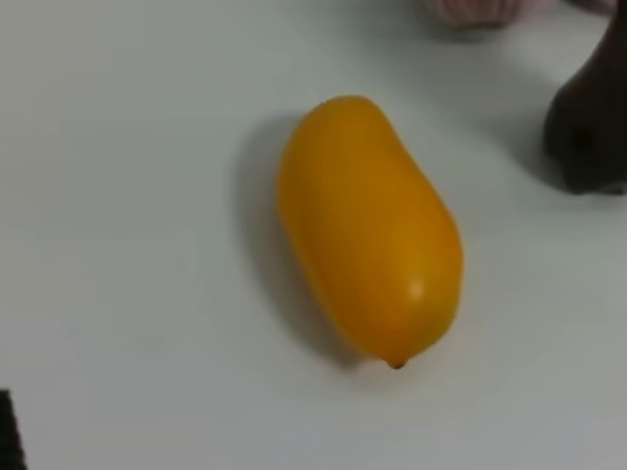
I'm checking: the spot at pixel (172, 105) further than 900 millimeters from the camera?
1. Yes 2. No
2.
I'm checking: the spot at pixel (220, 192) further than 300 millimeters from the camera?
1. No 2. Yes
2.
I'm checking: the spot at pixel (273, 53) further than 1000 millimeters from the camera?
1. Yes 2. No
2.
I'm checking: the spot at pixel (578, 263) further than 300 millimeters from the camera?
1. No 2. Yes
2.
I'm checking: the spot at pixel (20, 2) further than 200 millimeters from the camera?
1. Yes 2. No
1.
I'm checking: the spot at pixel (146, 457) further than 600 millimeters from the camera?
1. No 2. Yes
1.
